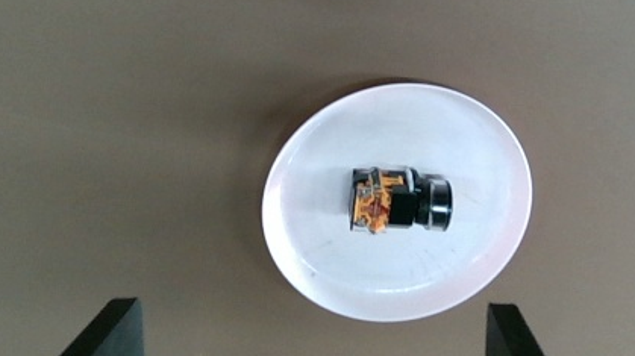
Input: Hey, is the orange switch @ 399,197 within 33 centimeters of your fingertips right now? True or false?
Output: True
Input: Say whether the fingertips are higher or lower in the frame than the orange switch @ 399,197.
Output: Lower
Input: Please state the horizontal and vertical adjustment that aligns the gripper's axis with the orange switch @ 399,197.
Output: Right: 4.0 centimeters; down: 2.6 centimeters
